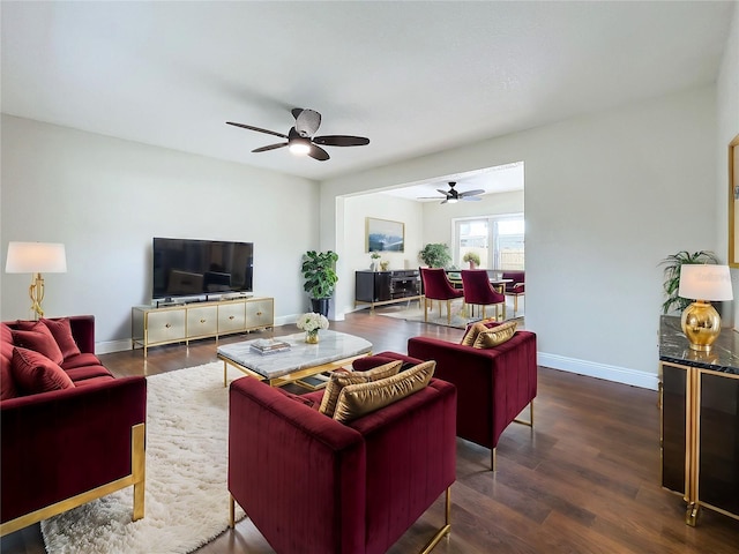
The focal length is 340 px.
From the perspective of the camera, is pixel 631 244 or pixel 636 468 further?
pixel 631 244

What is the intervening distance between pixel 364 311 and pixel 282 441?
6.64m

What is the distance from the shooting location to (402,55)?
2588 millimetres

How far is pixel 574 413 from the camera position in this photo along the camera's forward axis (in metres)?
2.76

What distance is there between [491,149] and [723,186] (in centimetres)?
229

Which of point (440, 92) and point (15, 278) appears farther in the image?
point (15, 278)

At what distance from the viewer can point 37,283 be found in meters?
3.13

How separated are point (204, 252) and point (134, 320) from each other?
1.28 m

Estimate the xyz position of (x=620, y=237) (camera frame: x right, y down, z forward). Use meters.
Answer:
(2.53, -0.40, 3.47)

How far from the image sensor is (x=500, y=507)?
5.70 ft

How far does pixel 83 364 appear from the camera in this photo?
8.18 ft

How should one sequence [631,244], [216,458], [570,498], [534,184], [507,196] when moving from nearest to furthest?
1. [570,498]
2. [216,458]
3. [631,244]
4. [534,184]
5. [507,196]

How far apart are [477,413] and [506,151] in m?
3.42

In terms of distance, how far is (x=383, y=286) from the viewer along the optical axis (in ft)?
25.6

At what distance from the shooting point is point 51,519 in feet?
5.31

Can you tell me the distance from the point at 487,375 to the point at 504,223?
7.54 metres

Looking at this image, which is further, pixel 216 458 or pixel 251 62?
pixel 251 62

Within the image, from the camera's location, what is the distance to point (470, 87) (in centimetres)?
306

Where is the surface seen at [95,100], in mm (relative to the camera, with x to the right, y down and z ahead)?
(-2695, -1730, 3379)

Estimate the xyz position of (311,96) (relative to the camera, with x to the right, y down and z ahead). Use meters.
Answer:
(-0.55, -1.71, 3.25)

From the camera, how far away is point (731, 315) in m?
2.57

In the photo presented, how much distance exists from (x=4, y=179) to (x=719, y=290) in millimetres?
6136

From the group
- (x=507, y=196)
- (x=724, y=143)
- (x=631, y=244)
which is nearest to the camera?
(x=724, y=143)
